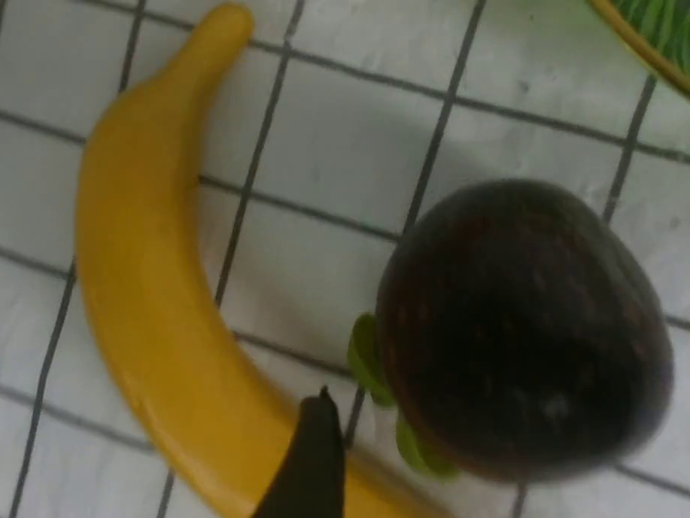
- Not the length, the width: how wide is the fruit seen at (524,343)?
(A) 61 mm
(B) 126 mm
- A
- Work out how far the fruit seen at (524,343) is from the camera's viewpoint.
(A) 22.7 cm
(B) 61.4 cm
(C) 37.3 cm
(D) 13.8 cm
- D
